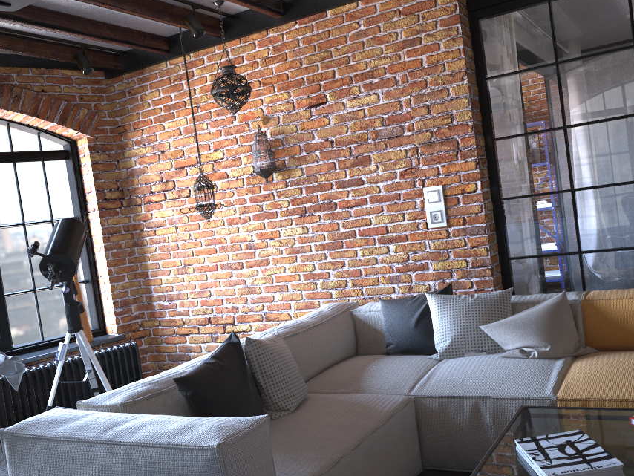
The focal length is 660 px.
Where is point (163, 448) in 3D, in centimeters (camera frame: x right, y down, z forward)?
(-46, 64, 200)

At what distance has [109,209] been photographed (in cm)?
535

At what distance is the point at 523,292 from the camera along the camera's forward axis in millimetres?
4081

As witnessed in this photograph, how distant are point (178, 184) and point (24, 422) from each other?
2.95m

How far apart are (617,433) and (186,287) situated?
144 inches

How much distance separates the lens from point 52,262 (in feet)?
13.5

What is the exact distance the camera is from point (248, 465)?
1935mm

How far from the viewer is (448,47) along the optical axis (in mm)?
3961

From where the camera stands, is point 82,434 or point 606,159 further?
point 606,159

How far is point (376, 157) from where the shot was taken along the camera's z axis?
4267 mm

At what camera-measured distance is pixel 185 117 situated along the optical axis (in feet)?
16.5

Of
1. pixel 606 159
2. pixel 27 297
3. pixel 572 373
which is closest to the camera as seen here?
pixel 572 373

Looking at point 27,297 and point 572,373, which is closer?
point 572,373

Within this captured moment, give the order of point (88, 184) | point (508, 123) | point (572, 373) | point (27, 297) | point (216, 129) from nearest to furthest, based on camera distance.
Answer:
point (572, 373)
point (508, 123)
point (216, 129)
point (88, 184)
point (27, 297)

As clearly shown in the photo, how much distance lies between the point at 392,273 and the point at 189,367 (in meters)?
1.73

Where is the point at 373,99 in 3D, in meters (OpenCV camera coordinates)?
(0.37, -0.89, 4.24)

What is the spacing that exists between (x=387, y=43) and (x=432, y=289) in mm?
1584

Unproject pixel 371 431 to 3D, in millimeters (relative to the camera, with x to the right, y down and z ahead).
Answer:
(222, 788, 2666)

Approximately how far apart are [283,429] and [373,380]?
73cm

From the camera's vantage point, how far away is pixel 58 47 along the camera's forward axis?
4748 mm

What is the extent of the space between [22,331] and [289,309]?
3901 cm

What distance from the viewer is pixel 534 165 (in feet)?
13.0

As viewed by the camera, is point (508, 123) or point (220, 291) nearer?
point (508, 123)
